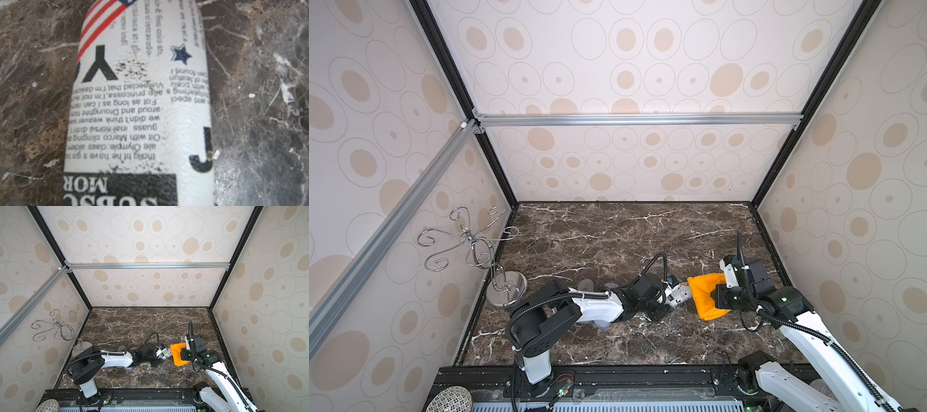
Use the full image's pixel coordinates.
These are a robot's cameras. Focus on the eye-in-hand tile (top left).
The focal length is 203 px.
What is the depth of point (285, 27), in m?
0.189
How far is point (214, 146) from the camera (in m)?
0.148
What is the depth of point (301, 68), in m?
0.175
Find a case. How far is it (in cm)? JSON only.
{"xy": [140, 120], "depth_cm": 7.5}
